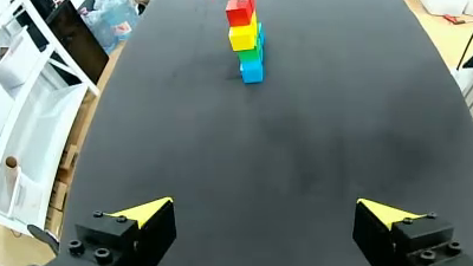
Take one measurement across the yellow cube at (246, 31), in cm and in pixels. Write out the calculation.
Real size ~ 4.3 cm
Edges: (228, 34), (257, 30)
Size in the image = sqrt((257 - 228)**2 + (34 - 30)**2) = 29 px
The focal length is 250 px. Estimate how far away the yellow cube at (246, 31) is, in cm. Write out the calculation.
Depth = focal length * real size / size in the image = 250 * 4.3 / 29 = 37.1 cm
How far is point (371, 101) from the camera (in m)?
0.343
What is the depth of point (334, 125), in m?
0.332
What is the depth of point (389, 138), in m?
0.305
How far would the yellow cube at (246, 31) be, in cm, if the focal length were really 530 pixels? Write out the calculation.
Depth = focal length * real size / size in the image = 530 * 4.3 / 29 = 78.6 cm
